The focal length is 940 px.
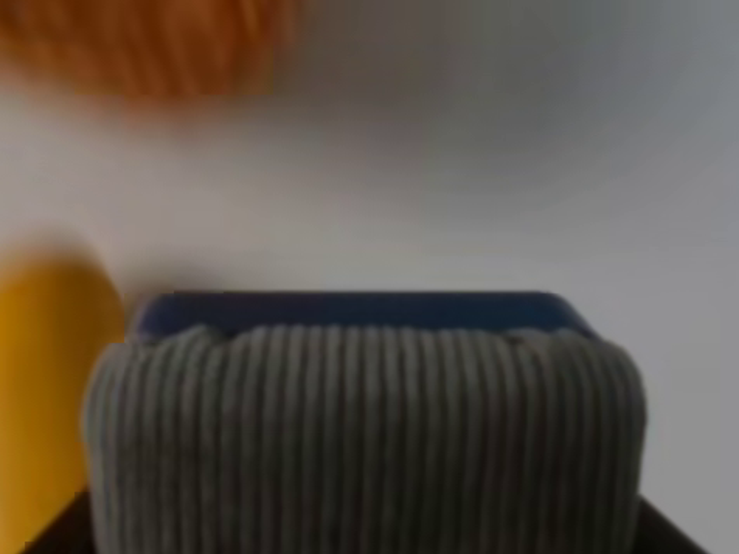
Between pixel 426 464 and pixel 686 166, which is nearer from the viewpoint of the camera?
pixel 426 464

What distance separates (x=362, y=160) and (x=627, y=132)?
0.259 ft

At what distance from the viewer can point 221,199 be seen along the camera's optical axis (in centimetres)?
28.9

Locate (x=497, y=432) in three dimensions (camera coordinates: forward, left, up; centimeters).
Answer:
(7.8, -1.0, -1.3)

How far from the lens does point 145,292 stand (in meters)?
0.287

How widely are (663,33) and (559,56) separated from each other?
0.101 ft

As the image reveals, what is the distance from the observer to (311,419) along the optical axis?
7.7 centimetres

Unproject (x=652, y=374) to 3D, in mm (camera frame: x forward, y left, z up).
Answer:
(281, -82, -28)

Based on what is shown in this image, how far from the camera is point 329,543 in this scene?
8.0cm

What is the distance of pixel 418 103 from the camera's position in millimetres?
288

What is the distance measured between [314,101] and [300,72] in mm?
11

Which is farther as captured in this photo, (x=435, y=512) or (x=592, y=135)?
(x=592, y=135)

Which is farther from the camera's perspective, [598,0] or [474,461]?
[598,0]

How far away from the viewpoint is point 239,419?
7.8 centimetres

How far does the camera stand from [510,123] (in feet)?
0.941

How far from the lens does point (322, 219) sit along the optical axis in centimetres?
28.7

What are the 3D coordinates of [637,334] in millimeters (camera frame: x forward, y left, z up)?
(282, -78, -17)

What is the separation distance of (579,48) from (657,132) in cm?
3.4

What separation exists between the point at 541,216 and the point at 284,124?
83mm

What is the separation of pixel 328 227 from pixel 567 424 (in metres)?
0.211

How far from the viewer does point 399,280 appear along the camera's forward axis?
28.5 centimetres
